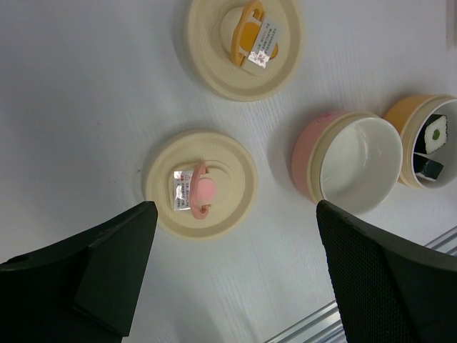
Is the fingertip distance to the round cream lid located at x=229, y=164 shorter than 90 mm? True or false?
False.
